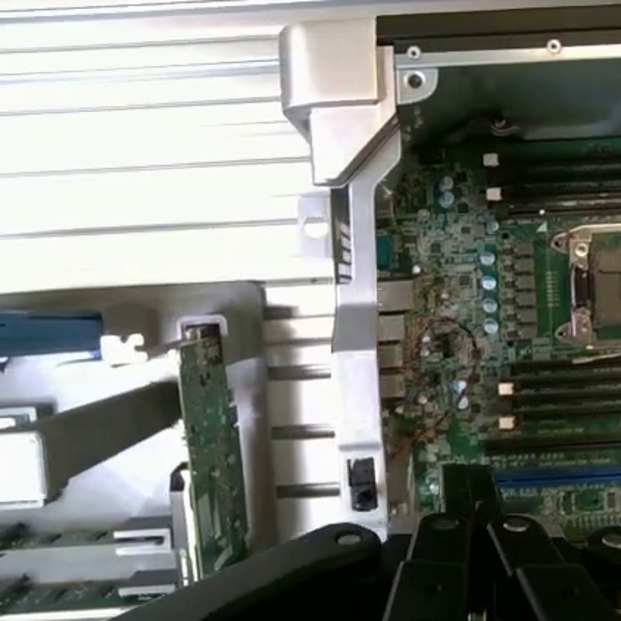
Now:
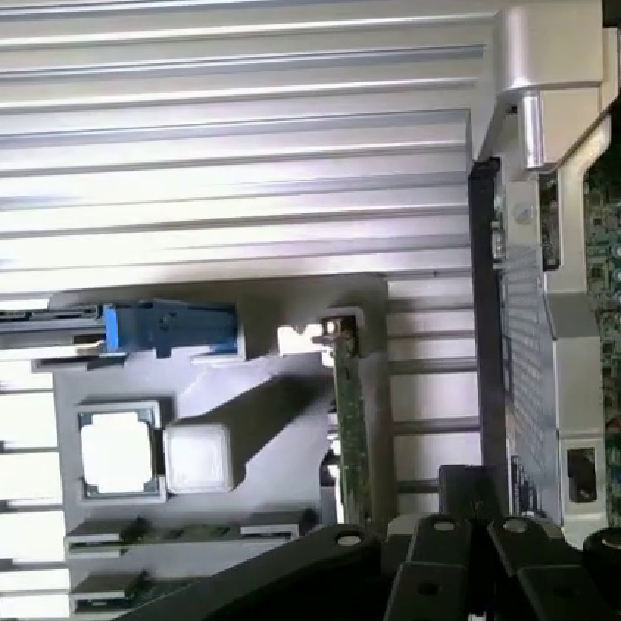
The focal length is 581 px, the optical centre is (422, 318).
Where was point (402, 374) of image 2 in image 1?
[280, 380]
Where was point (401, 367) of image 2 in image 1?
[280, 373]
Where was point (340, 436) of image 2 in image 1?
[188, 442]
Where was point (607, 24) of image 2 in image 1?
[382, 42]
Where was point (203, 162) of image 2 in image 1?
[84, 171]
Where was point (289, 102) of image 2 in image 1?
[167, 111]
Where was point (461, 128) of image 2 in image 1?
hidden
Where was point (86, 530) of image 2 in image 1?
out of view
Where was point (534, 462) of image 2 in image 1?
hidden
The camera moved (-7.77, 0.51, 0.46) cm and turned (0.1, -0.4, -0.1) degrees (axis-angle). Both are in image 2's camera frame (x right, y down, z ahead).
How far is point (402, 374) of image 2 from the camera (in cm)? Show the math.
Match in image 1: (280, 380)
Lens distortion: small
Without the rotation = (280, 380) rotated by (-0.1, 0.4, 0.1) degrees = (284, 381)
Disparity in x = 284 − 402 = -118 px
Pixels from centre = 284 − 422 = -138 px
Depth = (focal length × move right − pixels from centre × move ahead) ÷ disparity = (581 × (-7.77) − (-138) × 0.46) ÷ (-118) = (-4514.37 − (-63.48)) ÷ (-118) = -4450.89 ÷ (-118) = 37.7 cm
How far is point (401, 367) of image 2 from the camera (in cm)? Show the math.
Match in image 1: (280, 373)
Lens distortion: small
Without the rotation = (280, 373) rotated by (-0.1, 0.4, 0.1) degrees = (284, 374)
Disparity in x = 284 − 401 = -117 px
Pixels from centre = 284 − 422 = -138 px
Depth = (focal length × move right − pixels from centre × move ahead) ÷ disparity = (581 × (-7.77) − (-138) × 0.46) ÷ (-117) = (-4514.37 − (-63.48)) ÷ (-117) = -4450.89 ÷ (-117) = 38.0 cm
